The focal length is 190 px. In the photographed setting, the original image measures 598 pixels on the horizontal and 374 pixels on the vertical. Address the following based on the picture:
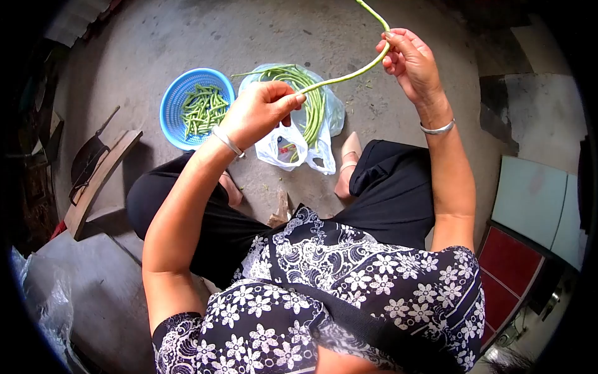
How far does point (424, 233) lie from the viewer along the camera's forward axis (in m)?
0.331

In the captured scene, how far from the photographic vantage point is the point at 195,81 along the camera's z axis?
52.8 centimetres

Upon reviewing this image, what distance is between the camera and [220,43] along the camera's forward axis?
53.0 centimetres

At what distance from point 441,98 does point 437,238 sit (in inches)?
8.38

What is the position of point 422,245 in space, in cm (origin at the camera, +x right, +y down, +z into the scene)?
(26.5, 12.7, 33.9)

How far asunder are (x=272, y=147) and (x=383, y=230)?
0.326m

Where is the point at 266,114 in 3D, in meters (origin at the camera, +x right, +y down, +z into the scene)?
(-0.036, -0.078, 0.198)

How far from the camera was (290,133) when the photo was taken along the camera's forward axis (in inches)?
19.56

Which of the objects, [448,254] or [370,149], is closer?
[448,254]

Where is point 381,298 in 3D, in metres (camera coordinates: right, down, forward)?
(0.086, 0.116, 0.163)

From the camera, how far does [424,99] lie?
0.201 meters

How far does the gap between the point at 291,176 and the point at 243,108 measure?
1.695 ft

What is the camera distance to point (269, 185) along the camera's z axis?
2.281ft

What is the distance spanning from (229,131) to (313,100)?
0.474 metres

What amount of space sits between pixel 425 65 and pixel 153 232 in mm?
399

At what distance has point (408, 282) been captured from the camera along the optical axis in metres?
0.162

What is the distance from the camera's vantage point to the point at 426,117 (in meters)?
0.218

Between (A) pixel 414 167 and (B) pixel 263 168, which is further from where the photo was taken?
(B) pixel 263 168

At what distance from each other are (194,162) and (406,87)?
0.292 meters

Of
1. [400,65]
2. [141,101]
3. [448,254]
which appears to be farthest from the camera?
[141,101]

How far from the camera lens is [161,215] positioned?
0.187 metres

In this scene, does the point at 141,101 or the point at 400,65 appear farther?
the point at 141,101

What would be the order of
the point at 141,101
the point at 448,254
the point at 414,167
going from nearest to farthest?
1. the point at 448,254
2. the point at 414,167
3. the point at 141,101
